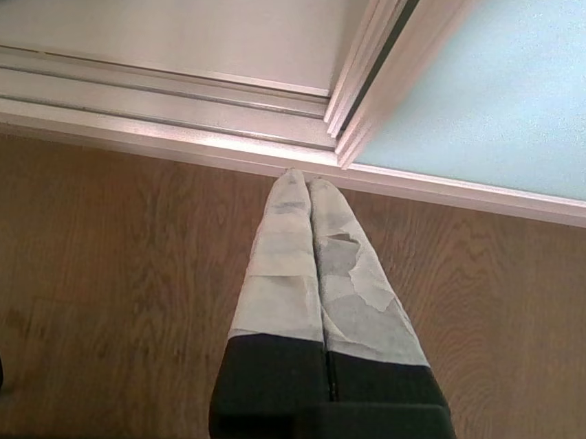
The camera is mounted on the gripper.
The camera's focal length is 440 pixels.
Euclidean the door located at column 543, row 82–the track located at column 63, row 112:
22 in
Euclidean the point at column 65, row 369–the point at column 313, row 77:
21 in
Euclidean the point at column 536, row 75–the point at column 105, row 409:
25 in
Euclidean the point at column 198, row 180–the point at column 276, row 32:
9 in
